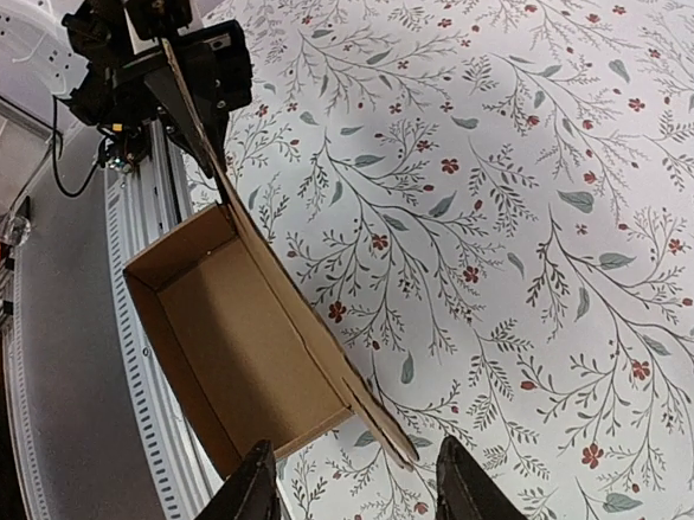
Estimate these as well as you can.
From this vantage point, how far off is the spot at pixel (x=271, y=411)? Answer in a sentence.
Answer: Looking through the camera, the spot at pixel (x=271, y=411) is about 261 mm away.
What depth does the camera see the spot at pixel (x=227, y=299) at? Answer in a sentence.
Answer: From the viewpoint of this photo, the spot at pixel (x=227, y=299) is 300 mm away.
Tell me the distance between the camera and the spot at pixel (x=580, y=319). Answer in a sentence.
Answer: By my estimate, the spot at pixel (x=580, y=319) is 278 mm from the camera.
What's the length of the vector from the spot at pixel (x=227, y=299) to the spot at pixel (x=271, y=411)? Answer in a sentence.
Answer: Taking depth into account, the spot at pixel (x=227, y=299) and the spot at pixel (x=271, y=411) are 92 mm apart.
Next: the spot at pixel (x=389, y=12) or the spot at pixel (x=479, y=289), which is closer to the camera? Answer in a sentence.
Answer: Comparing the spot at pixel (x=389, y=12) and the spot at pixel (x=479, y=289), the smaller distance from the camera belongs to the spot at pixel (x=479, y=289).
Less than 640 mm between the lens and the spot at pixel (x=218, y=357)? Yes or no?
Answer: yes
Judging from the image, how far is the spot at pixel (x=580, y=319) from the spot at pixel (x=389, y=12)? Answer in a sentence.
Answer: Measured in 3D, the distance from the spot at pixel (x=580, y=319) to the spot at pixel (x=389, y=12) is 421 mm.
Estimate the camera's range to the spot at pixel (x=616, y=164). Answer in a sentence.
Answer: The spot at pixel (x=616, y=164) appears at a camera distance of 295 mm.
